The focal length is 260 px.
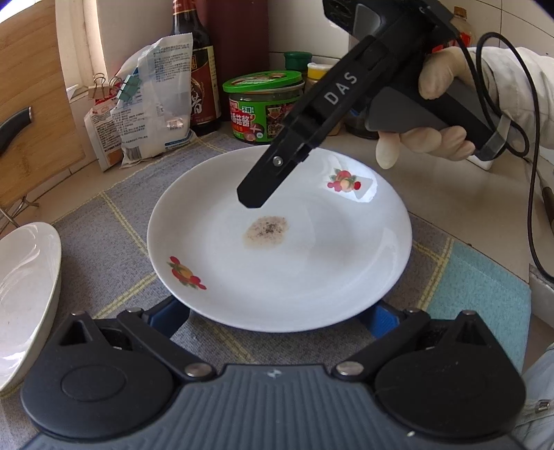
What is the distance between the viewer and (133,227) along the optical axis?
0.21 metres

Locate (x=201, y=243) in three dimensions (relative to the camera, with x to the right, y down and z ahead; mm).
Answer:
(-51, 8, 173)

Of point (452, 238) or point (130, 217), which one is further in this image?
point (130, 217)

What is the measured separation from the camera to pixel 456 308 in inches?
5.64

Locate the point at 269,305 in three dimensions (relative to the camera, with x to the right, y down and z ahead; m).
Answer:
(-0.003, 0.041, 0.141)

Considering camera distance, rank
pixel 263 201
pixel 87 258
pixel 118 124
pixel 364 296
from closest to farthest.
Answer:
pixel 364 296, pixel 263 201, pixel 87 258, pixel 118 124

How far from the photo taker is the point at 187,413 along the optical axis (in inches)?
1.75

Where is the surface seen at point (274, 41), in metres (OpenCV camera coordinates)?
(-0.001, -0.321, 0.349)

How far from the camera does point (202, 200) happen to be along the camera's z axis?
0.636 feet

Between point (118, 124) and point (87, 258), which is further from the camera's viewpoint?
point (118, 124)

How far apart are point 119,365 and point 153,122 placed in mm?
300

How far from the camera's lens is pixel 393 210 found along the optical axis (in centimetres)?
16.2

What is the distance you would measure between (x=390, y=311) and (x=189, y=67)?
32.6 centimetres

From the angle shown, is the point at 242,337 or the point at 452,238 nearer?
the point at 242,337

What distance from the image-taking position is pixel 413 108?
14.8cm

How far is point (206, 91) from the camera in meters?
0.30

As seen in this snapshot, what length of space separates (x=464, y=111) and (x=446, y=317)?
146 millimetres

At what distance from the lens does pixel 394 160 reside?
172 millimetres

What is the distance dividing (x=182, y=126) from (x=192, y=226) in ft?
0.59

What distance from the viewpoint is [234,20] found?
0.28 metres

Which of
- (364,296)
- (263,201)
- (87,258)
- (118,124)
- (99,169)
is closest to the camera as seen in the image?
(364,296)

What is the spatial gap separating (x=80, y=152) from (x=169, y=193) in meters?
0.16

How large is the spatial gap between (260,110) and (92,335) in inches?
11.05
